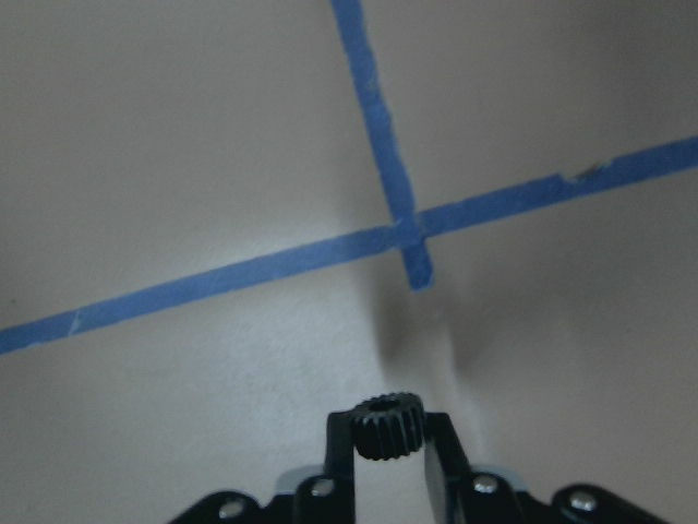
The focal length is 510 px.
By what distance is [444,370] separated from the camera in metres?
0.186

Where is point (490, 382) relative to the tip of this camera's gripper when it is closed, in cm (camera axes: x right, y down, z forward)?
(3.9, -1.4, 2.4)

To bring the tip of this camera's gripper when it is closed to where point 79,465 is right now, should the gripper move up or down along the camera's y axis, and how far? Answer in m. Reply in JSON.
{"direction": "down", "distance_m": 0.028}

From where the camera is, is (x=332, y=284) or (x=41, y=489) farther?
(x=41, y=489)

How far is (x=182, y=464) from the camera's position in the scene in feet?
0.678

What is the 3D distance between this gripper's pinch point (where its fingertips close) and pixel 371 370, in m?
0.035

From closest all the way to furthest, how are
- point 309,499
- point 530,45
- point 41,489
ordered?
1. point 309,499
2. point 530,45
3. point 41,489

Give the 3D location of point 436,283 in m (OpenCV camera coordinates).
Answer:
(0.031, 0.008, 0.182)

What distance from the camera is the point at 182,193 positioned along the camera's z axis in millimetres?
192

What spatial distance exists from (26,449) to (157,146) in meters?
0.143

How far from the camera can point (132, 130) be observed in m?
0.191

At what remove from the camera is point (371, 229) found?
0.601 feet

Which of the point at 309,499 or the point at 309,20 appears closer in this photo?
the point at 309,499

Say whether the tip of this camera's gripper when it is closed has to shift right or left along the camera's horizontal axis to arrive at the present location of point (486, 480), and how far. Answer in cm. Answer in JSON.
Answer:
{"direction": "right", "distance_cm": 1.8}

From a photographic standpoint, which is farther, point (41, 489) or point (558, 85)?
point (41, 489)

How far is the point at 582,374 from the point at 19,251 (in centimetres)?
22.2

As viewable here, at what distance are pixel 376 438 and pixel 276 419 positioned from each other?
7.1 cm

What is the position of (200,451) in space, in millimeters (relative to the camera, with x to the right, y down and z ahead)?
(-61, 76, 205)

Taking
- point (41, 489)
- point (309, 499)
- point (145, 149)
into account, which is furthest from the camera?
point (41, 489)

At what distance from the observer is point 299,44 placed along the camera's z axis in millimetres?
179

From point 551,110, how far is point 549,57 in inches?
0.68

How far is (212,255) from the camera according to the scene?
0.634 ft

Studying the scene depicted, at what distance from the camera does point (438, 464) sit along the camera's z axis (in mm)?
122

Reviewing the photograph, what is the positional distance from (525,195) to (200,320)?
0.423ft

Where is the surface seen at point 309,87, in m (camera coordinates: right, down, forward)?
(-0.015, -0.062, 0.180)

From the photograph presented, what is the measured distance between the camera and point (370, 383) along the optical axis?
0.625 ft

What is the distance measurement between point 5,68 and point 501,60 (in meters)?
0.186
